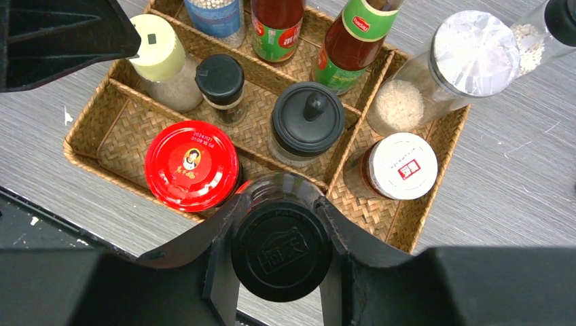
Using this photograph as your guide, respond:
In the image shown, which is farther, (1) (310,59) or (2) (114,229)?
(1) (310,59)

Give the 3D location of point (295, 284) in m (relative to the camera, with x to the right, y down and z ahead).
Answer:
(0.004, 0.039, 0.097)

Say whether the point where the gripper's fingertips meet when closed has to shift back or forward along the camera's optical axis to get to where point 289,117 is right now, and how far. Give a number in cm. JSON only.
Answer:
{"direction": "forward", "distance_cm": 9.6}

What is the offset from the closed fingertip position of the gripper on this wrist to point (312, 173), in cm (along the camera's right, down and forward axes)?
(3.6, -1.0, 20.3)

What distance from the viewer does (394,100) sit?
0.30 meters

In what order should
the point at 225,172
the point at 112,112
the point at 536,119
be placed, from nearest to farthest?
1. the point at 225,172
2. the point at 112,112
3. the point at 536,119

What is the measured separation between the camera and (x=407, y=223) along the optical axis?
1.074 feet

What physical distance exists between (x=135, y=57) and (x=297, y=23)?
0.498 ft

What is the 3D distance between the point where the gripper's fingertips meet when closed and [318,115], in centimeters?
10.2

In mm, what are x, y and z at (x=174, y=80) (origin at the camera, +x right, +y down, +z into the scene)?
(-103, -81, 275)

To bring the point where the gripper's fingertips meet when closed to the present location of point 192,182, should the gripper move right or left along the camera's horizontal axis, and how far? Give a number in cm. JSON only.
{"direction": "left", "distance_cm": 6.1}

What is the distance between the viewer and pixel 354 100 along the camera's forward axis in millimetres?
369

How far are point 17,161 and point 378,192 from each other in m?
0.39

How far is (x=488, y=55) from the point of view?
0.22 meters

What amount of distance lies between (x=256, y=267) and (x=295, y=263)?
1.3 centimetres

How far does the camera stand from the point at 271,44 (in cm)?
31.0

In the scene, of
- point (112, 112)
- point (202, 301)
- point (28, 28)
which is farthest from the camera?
point (112, 112)

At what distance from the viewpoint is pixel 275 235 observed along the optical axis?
0.315 ft

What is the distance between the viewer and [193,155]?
208 mm

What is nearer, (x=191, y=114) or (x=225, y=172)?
(x=225, y=172)

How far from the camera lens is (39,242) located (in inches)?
12.54

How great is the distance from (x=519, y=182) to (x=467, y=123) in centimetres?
10.1

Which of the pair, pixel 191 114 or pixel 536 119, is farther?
pixel 536 119

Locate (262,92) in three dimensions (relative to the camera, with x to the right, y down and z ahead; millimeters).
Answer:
(-27, -90, 359)

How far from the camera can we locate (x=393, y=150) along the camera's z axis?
0.870 feet

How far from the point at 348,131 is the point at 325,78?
0.07 meters

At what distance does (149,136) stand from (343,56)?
23.3cm
